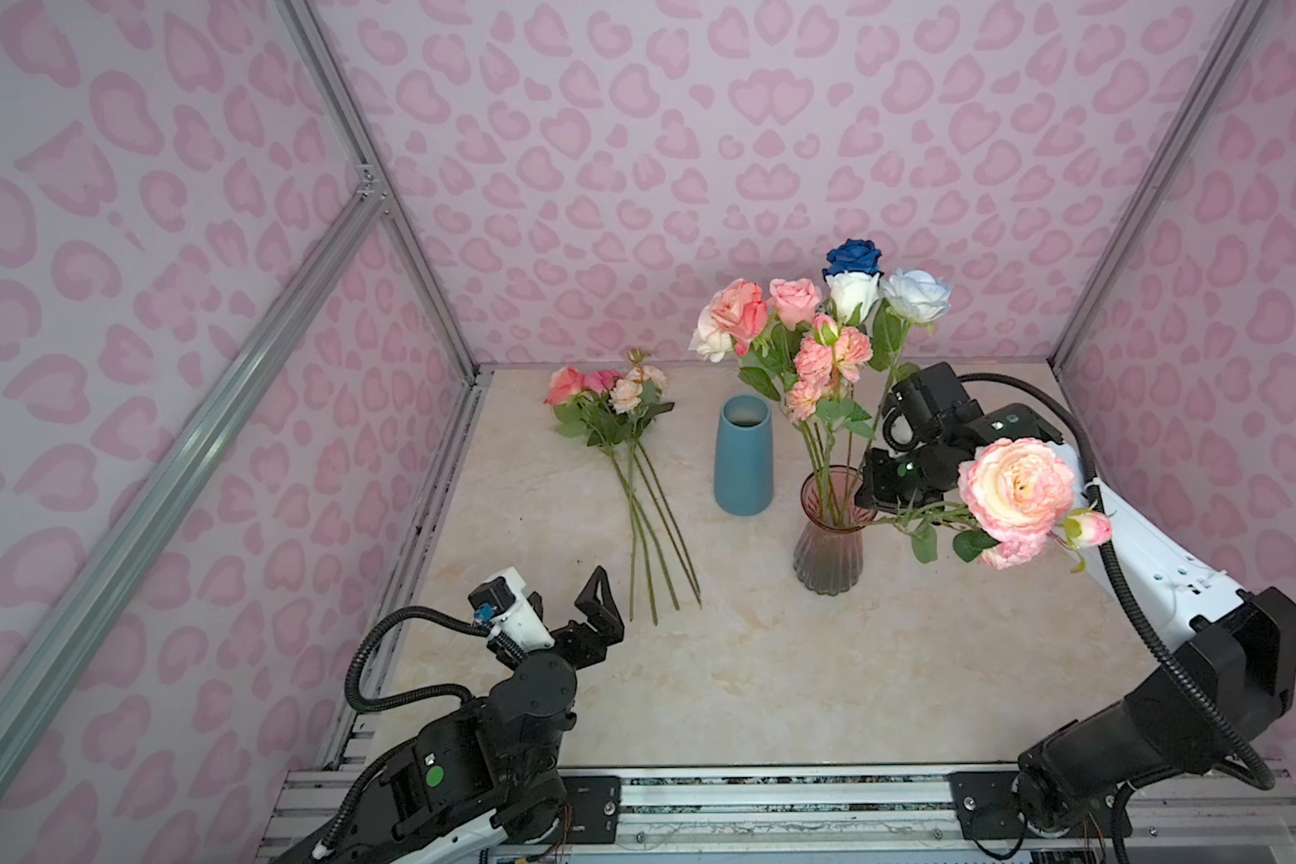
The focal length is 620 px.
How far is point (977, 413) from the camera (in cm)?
62.7
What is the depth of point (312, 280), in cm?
78.9
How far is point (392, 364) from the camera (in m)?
1.034
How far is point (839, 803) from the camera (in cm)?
76.3
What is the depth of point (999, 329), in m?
1.211
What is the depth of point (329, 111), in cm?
85.1
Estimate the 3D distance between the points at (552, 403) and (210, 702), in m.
0.590
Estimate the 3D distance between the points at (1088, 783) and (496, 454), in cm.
97.0
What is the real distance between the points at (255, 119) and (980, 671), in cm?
115.8
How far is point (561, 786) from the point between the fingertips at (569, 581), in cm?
21.3
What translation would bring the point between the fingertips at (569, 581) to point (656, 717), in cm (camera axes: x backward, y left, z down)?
-8.5, -9.3, 20.3
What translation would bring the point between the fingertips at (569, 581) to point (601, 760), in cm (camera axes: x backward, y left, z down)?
-5.7, -2.6, 24.4
